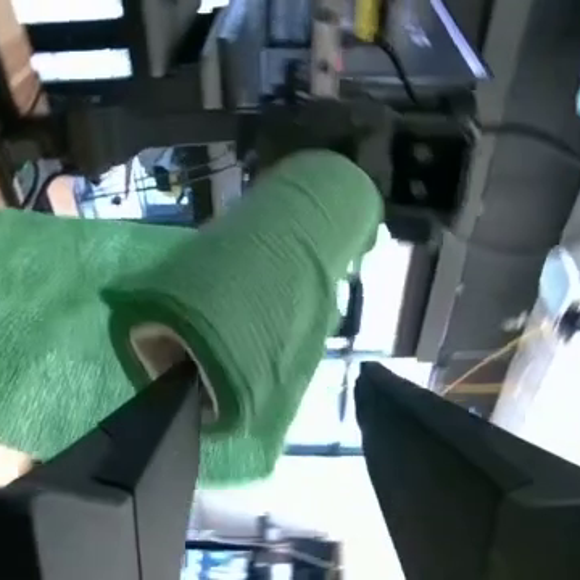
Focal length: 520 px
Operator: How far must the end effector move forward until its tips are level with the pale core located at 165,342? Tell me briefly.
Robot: 6mm along the approach axis.
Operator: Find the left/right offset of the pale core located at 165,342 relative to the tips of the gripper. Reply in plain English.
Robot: 25mm to the left to line up with the pale core located at 165,342.
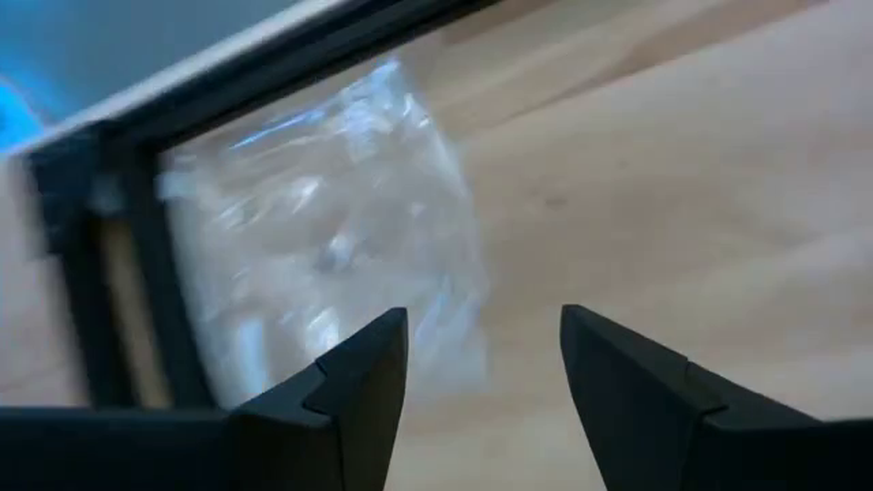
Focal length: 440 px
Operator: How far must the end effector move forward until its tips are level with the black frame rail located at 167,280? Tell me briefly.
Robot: 135mm along the approach axis.
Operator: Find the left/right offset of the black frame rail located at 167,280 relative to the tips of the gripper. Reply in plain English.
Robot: 168mm to the left to line up with the black frame rail located at 167,280.
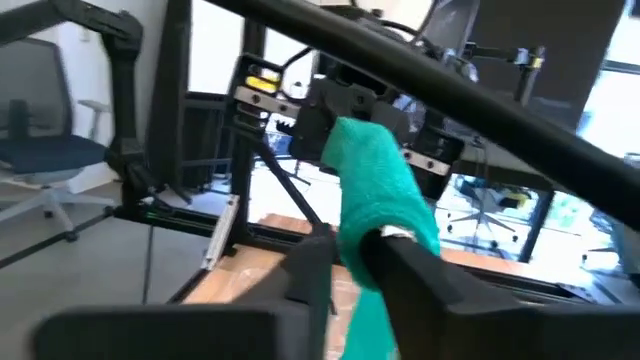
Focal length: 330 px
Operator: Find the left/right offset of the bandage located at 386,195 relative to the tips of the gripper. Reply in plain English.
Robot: 9mm to the right to line up with the bandage located at 386,195.
